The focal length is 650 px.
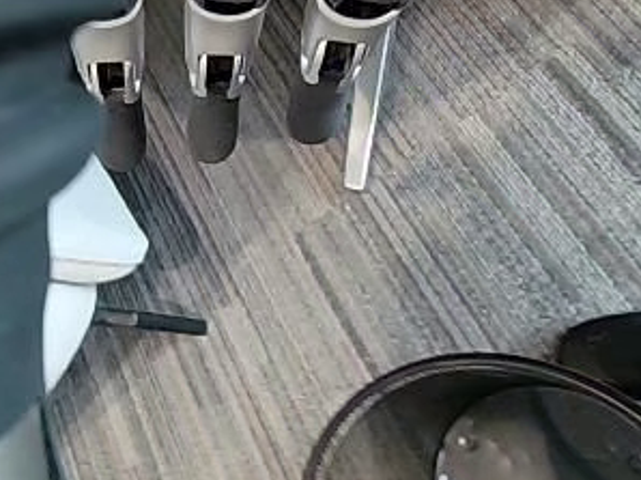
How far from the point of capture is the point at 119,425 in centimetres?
77.1

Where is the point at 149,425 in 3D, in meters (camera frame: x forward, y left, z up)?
(0.753, 0.198, -0.215)

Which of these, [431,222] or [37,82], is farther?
[431,222]

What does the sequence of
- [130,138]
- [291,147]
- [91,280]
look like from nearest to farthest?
[130,138] → [91,280] → [291,147]

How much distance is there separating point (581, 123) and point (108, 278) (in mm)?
430

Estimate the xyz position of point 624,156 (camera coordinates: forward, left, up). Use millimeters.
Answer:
(593, -242, 71)

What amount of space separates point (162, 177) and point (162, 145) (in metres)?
0.04

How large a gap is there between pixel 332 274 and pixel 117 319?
22.7cm

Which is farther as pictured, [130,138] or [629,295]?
[629,295]

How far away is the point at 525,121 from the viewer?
0.62 m

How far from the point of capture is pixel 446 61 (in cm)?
65.0

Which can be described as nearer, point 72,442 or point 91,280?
point 91,280

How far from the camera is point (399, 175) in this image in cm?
65.9

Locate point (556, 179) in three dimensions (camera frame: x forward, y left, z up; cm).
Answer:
(60.9, -19.5, 5.4)

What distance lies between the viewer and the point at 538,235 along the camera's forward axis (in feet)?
2.00

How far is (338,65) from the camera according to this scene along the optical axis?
0.15m

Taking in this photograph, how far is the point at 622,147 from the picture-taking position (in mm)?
593

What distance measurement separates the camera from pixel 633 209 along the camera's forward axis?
58.7 cm

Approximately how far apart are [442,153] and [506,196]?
0.07 metres

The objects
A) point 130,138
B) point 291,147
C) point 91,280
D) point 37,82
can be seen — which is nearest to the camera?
point 37,82

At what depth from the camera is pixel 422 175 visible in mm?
651

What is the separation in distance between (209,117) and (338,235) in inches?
20.42

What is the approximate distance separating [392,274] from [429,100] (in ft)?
0.56
